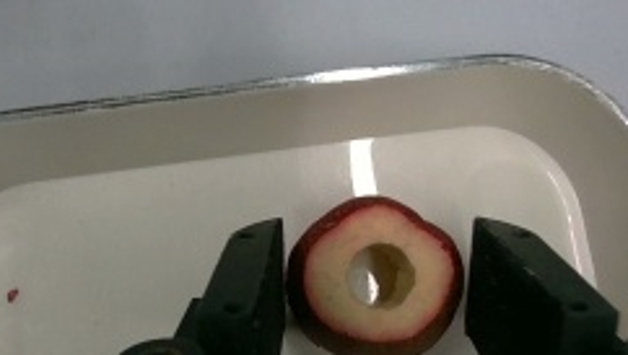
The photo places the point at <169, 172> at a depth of twelve centimetres.
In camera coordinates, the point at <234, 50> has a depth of thirteen centimetres.
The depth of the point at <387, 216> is ten centimetres.
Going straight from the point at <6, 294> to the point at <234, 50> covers seven centimetres.
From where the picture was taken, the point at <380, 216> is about ten centimetres away.
